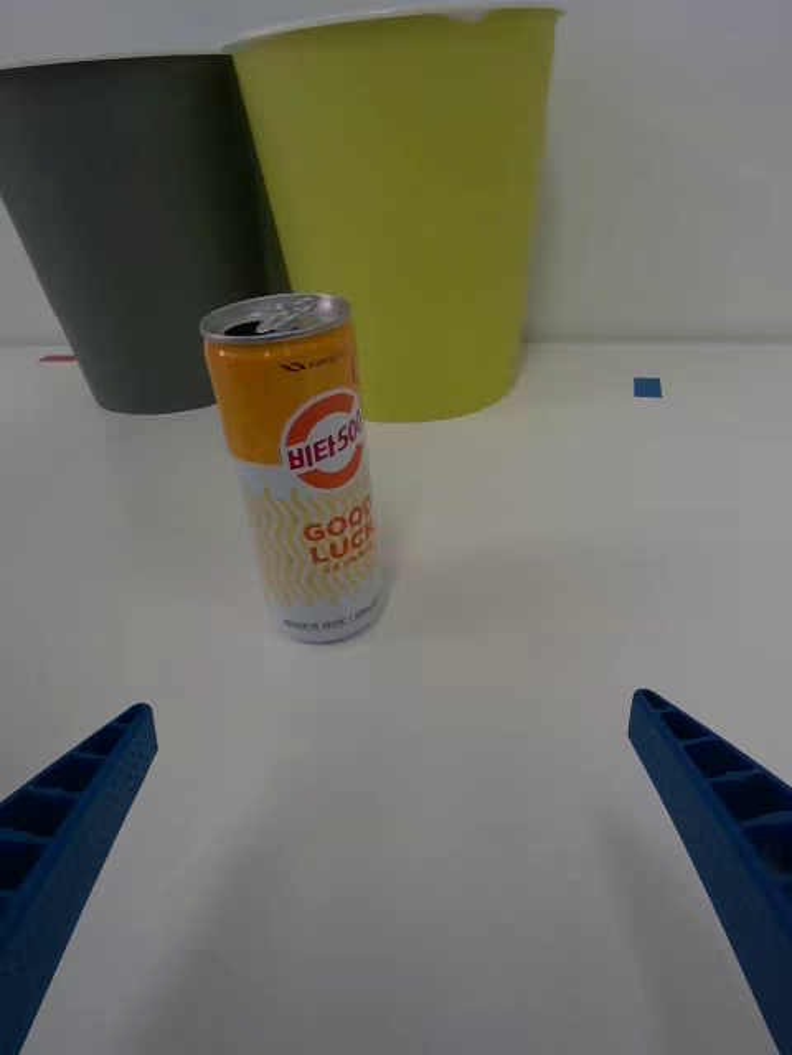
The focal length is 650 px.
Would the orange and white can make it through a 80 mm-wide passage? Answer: yes
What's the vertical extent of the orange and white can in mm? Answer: 132
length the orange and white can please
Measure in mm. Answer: 135
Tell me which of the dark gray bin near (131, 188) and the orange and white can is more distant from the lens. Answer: dark gray bin
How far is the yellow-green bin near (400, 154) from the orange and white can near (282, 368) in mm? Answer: 216
